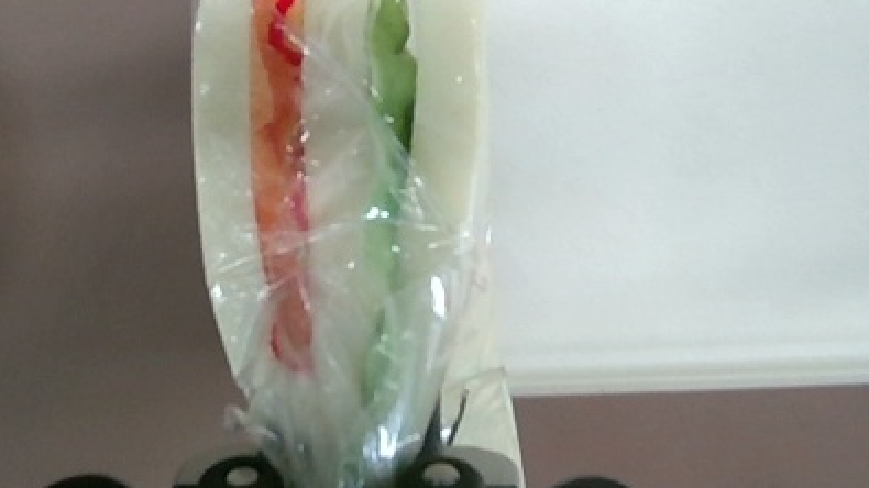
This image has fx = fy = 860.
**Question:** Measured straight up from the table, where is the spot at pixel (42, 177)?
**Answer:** About 0.0 centimeters.

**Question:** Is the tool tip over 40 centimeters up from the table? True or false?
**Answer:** False.

